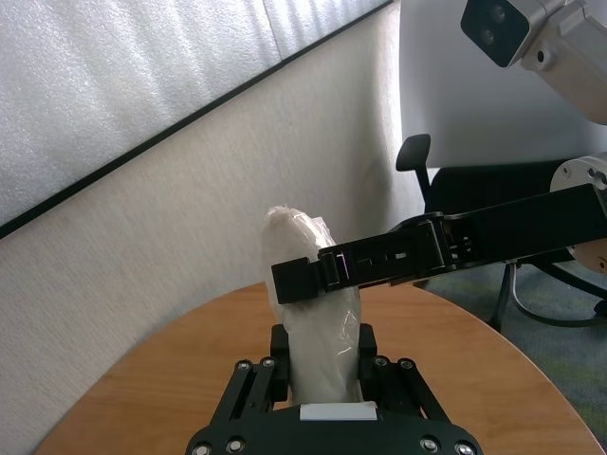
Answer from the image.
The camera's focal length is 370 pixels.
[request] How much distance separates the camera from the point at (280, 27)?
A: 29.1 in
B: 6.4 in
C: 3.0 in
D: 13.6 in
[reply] A
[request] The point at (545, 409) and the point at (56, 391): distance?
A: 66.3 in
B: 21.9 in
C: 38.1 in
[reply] B
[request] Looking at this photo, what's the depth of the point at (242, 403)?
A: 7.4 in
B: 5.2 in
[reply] B
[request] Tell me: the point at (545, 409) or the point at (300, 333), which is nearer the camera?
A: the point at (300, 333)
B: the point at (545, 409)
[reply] A
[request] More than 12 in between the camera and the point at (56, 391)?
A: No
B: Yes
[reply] B
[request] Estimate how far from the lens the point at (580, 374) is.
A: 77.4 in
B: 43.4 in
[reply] B
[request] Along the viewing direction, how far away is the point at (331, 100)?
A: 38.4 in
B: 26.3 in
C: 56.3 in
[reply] A
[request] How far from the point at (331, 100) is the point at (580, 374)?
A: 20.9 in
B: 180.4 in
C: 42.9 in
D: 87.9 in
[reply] C
